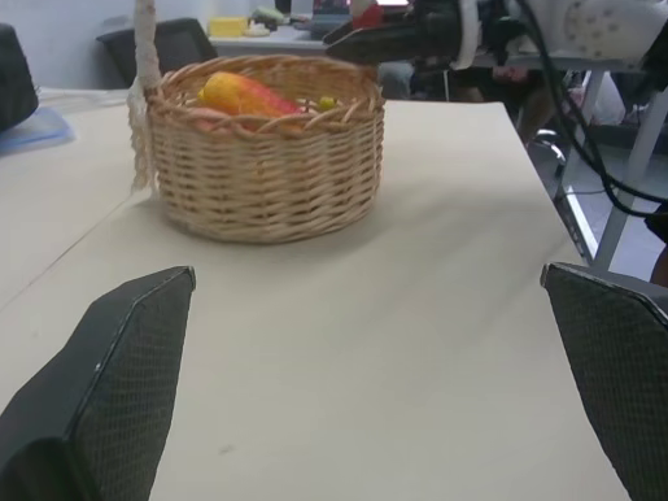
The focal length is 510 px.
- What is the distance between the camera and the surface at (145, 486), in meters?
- I'd say 0.073 meters.
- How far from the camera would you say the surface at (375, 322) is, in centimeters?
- The depth is 32.9 centimeters.
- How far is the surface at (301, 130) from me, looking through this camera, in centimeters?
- Around 36.0 centimeters.
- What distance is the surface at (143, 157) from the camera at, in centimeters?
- Around 43.1 centimeters.
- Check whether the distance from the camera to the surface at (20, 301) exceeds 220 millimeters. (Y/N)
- Y
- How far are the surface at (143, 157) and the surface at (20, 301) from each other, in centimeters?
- My estimate is 15.4 centimeters.
